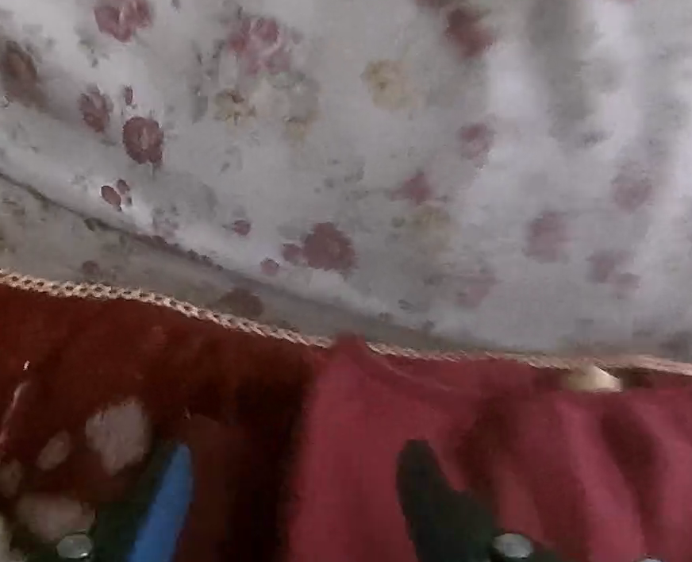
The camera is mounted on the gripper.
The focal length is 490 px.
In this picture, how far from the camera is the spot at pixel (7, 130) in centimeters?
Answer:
About 17.5 centimetres.
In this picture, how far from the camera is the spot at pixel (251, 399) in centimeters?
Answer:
About 21.3 centimetres.
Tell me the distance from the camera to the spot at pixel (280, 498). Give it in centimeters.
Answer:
About 15.1 centimetres.
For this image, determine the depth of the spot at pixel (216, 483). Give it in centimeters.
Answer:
About 15.3 centimetres.
